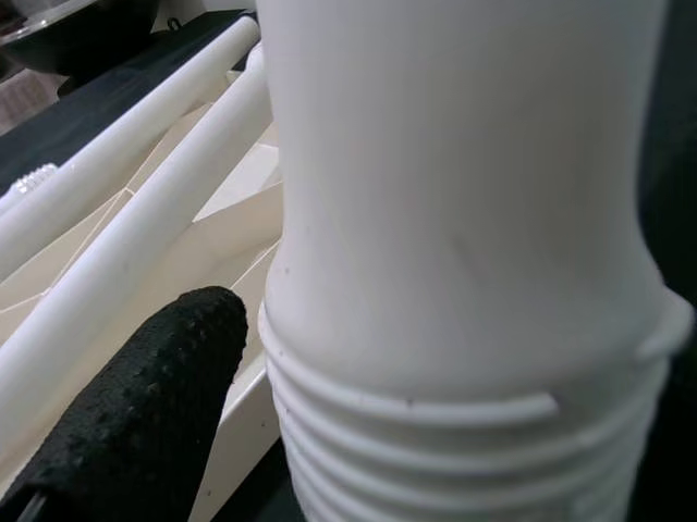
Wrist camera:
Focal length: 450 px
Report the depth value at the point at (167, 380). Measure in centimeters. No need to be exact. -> 7
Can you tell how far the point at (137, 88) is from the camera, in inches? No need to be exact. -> 22
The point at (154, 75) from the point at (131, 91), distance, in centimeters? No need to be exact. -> 4
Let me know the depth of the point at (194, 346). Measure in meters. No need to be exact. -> 0.08
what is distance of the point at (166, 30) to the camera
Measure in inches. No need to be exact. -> 32
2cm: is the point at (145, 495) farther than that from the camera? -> Yes
